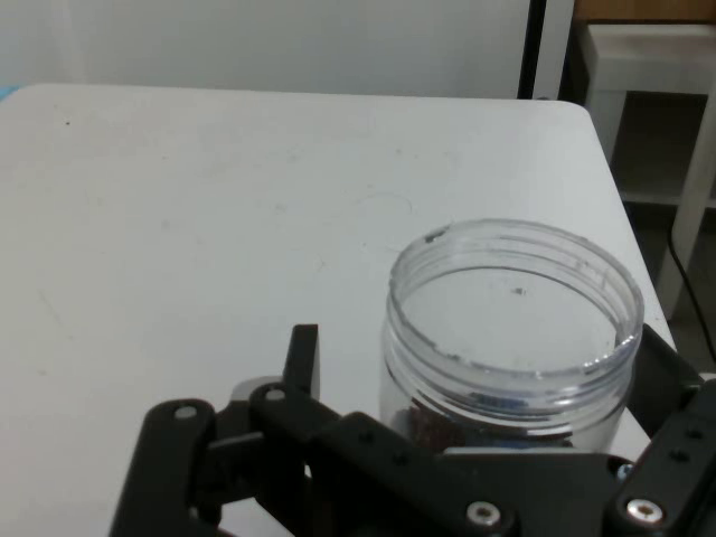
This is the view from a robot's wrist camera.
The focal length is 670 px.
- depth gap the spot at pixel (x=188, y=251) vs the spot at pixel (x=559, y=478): 37.4cm.
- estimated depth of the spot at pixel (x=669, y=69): 102.5cm.
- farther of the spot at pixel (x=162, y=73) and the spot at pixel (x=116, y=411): The spot at pixel (x=162, y=73).
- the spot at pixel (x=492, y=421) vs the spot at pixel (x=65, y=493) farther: The spot at pixel (x=65, y=493).
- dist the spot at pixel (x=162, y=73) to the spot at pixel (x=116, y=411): 88.5cm.
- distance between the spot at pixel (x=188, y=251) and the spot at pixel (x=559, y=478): 40.8cm.
